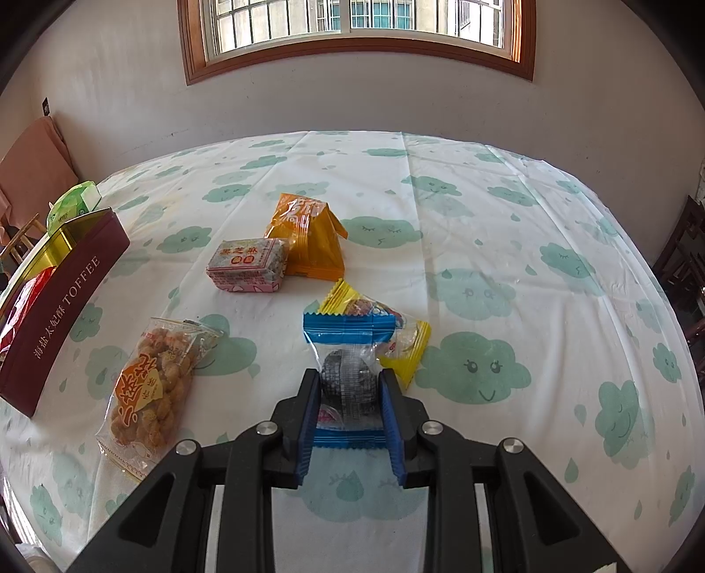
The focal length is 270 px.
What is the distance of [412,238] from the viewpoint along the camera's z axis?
20.5 cm

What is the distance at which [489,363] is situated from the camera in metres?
0.13

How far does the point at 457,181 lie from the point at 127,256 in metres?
0.39

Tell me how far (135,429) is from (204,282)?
0.12 metres

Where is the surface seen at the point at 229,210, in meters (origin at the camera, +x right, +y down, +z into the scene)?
(-0.123, -0.098, 0.251)

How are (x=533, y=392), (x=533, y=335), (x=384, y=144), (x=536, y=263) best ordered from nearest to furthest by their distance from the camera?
(x=533, y=392) < (x=533, y=335) < (x=536, y=263) < (x=384, y=144)

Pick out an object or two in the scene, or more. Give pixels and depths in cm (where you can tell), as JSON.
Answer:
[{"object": "yellow packet", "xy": [406, 348], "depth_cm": 13.2}, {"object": "clear blue-edged packet", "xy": [348, 374]}]

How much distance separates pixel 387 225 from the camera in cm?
21.8

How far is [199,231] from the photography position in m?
0.23

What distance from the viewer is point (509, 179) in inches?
11.94

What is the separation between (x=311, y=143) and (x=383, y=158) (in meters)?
0.14

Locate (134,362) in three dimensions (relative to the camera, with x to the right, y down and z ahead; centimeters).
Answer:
(-11.6, 3.2, 11.2)

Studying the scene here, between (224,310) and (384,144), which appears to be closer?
(224,310)

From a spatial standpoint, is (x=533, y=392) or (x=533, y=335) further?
(x=533, y=335)

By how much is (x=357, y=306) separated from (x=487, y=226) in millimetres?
169

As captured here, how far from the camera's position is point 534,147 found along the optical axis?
32.77 inches

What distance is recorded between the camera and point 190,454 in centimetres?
6.1

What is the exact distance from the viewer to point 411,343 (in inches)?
5.32
